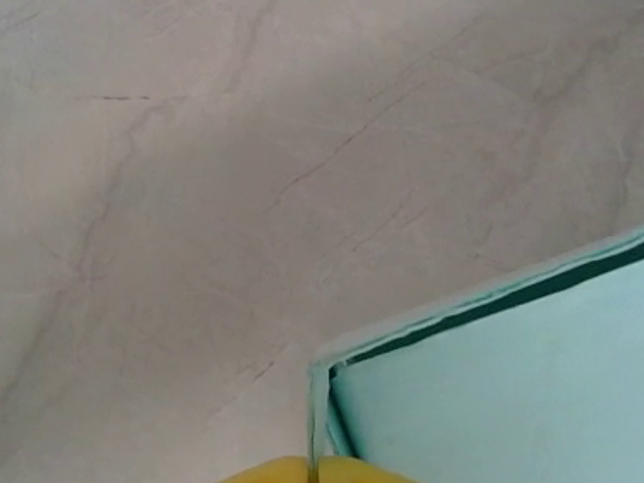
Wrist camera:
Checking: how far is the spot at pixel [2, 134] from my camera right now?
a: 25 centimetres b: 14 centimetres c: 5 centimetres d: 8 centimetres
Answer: a
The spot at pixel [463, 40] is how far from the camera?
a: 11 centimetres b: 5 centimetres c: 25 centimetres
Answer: c
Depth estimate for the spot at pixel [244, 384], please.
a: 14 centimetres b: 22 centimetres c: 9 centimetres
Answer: b
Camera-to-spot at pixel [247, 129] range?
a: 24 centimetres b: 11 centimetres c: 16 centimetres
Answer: a
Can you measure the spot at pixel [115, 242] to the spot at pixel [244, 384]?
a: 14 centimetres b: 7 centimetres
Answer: b
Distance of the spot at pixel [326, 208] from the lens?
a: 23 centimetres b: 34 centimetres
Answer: a
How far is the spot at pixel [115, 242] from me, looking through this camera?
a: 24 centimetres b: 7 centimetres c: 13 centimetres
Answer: a
